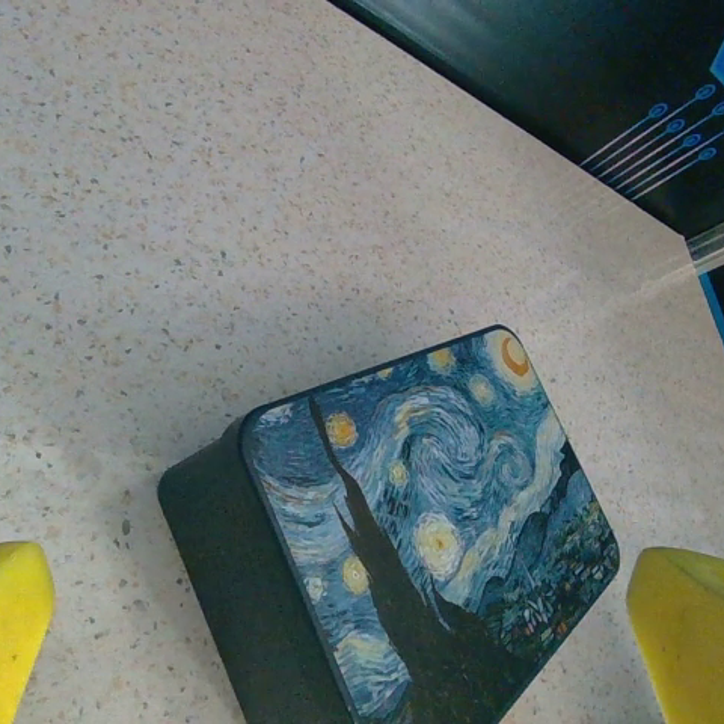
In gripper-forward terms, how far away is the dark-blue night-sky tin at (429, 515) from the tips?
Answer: 9.7 centimeters
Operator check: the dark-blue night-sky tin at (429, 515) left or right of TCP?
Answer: right
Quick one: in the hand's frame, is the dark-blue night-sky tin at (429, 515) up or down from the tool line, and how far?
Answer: 7.3 centimeters down
